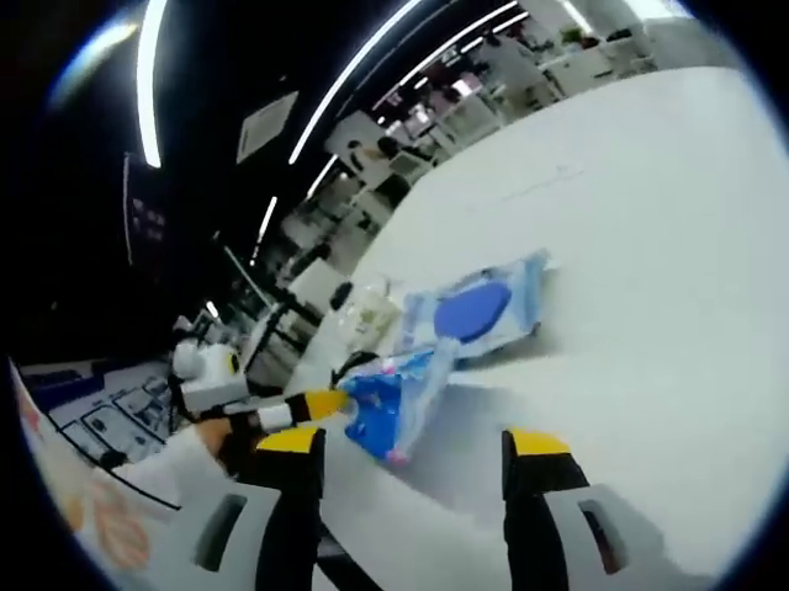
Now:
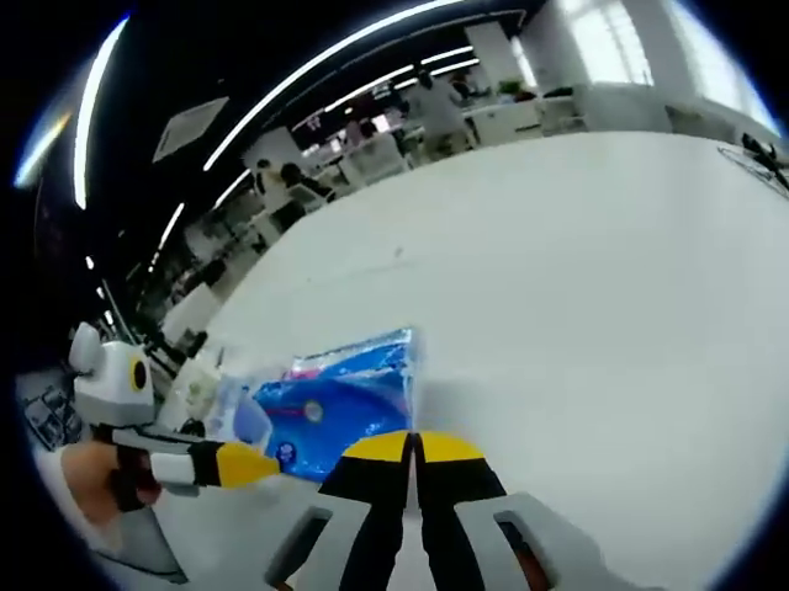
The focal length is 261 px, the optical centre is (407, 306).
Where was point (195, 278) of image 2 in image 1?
[301, 263]
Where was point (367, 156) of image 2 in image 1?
[461, 119]
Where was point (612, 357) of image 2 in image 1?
out of view
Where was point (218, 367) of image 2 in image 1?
[387, 297]
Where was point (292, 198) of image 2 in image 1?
[393, 171]
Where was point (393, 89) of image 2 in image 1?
[461, 53]
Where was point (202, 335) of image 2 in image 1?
[347, 285]
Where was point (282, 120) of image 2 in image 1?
[355, 104]
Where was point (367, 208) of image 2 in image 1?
[501, 150]
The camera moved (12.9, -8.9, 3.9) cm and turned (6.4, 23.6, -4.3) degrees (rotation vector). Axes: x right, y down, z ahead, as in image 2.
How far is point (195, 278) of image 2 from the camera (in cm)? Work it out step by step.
In image 1: (301, 263)
Lens distortion: too large to triangulate
Estimated depth ≈ 364.2 cm
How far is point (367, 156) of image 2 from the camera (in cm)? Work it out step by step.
In image 1: (461, 119)
Lens distortion: too large to triangulate
Estimated depth ≈ 214.9 cm
